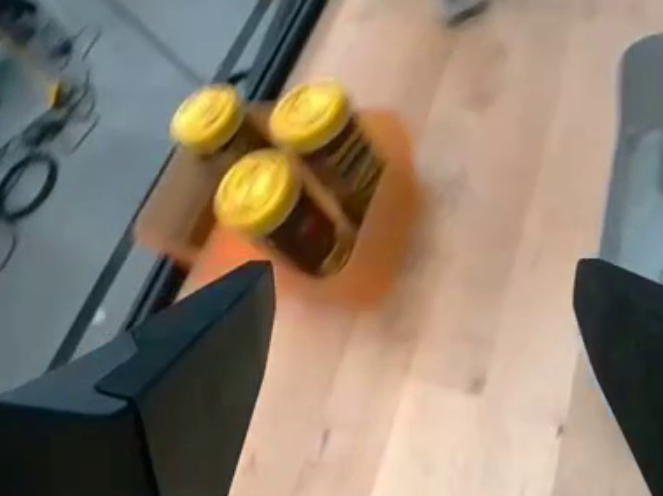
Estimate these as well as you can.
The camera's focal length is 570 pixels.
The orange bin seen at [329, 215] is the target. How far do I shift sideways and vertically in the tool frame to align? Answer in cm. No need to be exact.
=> left by 3 cm, down by 8 cm
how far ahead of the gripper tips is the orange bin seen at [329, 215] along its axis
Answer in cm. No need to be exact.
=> ~24 cm
